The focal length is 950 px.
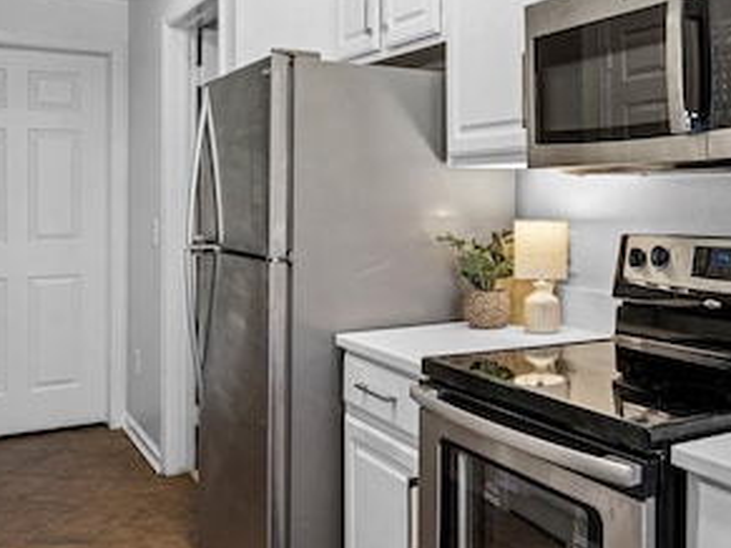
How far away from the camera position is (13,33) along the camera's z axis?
4.98 m

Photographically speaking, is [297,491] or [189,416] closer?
[297,491]

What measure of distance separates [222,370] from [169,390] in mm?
1436

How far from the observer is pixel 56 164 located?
17.0 ft

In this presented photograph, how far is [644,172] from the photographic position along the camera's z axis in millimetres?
2257

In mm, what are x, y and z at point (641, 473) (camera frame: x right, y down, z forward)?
(411, 297, 1405)

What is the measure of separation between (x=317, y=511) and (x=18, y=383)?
2992 mm

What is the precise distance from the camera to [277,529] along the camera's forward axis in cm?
262

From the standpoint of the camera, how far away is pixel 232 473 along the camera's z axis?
2890mm

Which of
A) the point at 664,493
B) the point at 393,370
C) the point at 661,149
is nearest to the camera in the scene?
the point at 664,493

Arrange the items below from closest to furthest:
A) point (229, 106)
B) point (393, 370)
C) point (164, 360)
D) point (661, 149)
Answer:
point (661, 149) → point (393, 370) → point (229, 106) → point (164, 360)

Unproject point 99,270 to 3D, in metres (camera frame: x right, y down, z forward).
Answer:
(-1.35, -0.04, 5.29)

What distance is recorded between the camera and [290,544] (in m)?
2.62

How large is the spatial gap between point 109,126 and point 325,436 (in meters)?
3.10

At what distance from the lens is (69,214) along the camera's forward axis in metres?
5.22

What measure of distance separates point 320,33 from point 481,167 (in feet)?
3.70

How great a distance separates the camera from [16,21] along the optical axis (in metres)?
4.98

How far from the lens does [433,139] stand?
2.66 metres

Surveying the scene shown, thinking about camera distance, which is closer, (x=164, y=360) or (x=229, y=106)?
(x=229, y=106)

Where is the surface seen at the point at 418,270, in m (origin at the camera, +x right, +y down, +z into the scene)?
(0.15, -0.01, 2.68)

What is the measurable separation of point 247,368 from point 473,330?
0.63 m

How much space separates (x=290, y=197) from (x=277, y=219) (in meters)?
0.07
